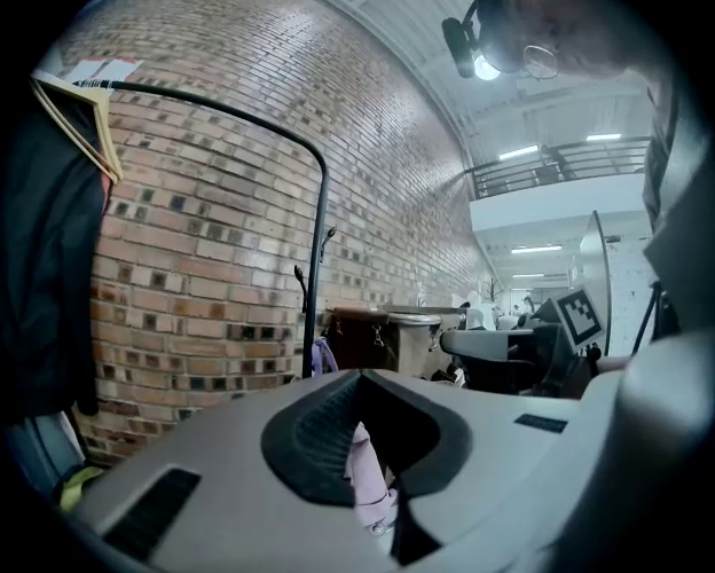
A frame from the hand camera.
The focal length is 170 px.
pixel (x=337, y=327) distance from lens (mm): 632
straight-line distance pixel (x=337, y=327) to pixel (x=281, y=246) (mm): 364
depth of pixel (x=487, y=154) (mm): 3540
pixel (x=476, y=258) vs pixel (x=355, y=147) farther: pixel (x=476, y=258)
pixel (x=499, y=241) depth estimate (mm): 3201
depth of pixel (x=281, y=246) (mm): 601
